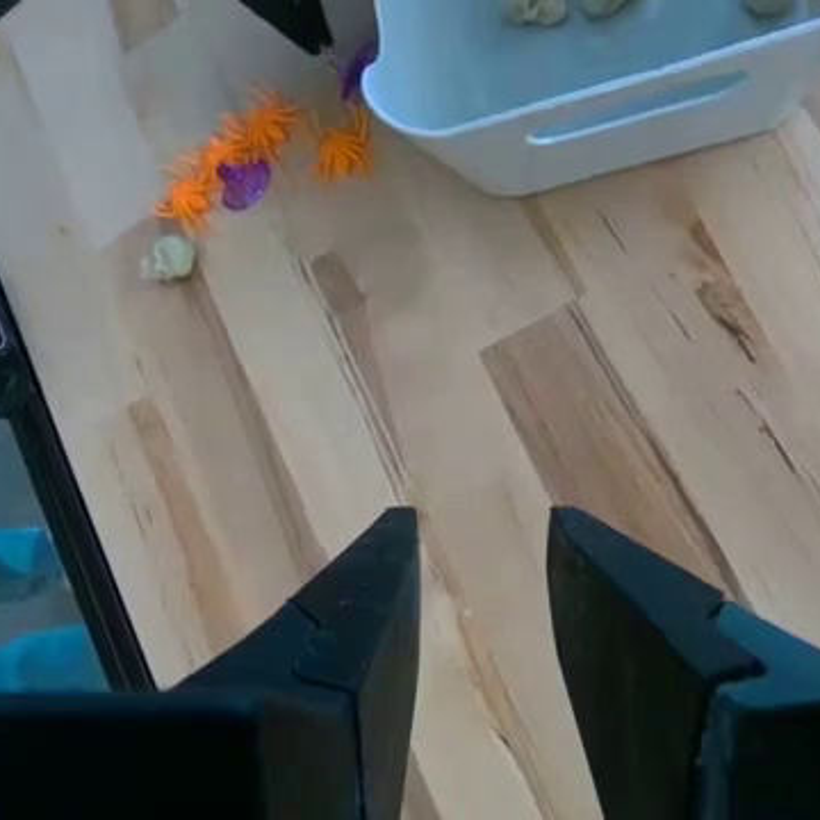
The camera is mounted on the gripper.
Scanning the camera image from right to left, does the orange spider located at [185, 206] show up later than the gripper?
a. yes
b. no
a

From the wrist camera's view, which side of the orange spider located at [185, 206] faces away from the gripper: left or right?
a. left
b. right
a

